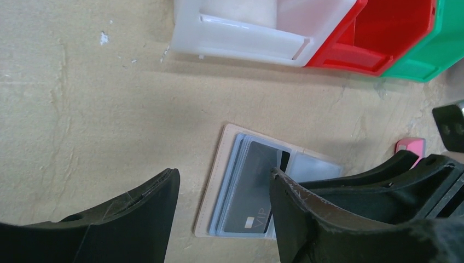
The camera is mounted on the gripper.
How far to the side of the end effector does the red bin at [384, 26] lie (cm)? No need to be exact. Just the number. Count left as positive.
-17
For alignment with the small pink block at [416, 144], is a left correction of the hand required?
No.
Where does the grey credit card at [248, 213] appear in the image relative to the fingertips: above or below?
Below.
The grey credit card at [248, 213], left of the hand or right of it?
right
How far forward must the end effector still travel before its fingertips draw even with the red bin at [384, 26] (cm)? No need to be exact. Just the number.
18
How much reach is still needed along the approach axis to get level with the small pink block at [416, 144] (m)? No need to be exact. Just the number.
0.15
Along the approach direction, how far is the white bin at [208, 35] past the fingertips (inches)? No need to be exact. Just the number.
3
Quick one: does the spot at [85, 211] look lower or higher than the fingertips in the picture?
Lower.
